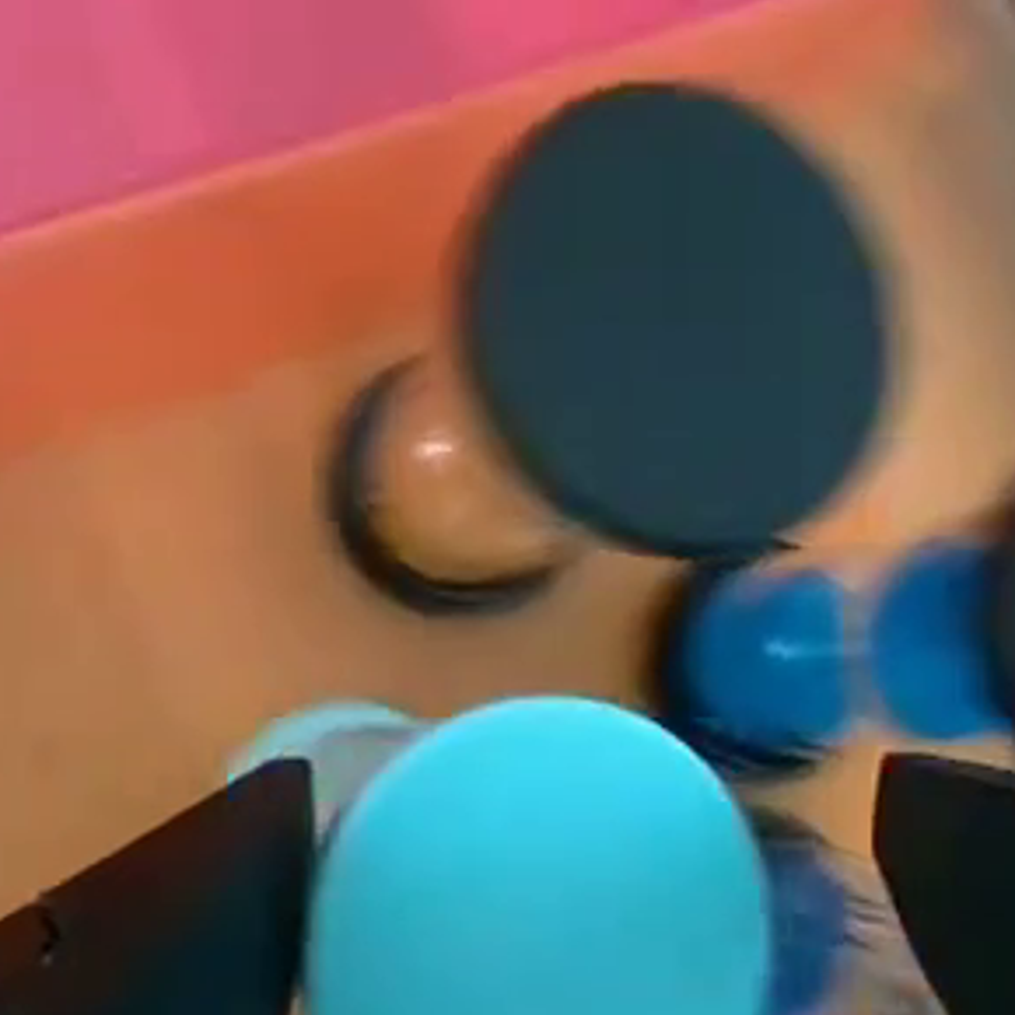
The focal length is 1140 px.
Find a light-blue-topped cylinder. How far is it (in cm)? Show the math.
Position in the image: (544, 908)
Endpoints: (306, 953), (768, 953)
Size in the image = 768 - 306 = 462 px
Physical size ≈ 4.1 cm
Depth = focal length × physical size / size in the image = 1140 × 4.1 / 462 = 10.1 cm
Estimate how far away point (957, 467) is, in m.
0.24
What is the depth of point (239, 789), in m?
0.10
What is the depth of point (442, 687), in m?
0.20
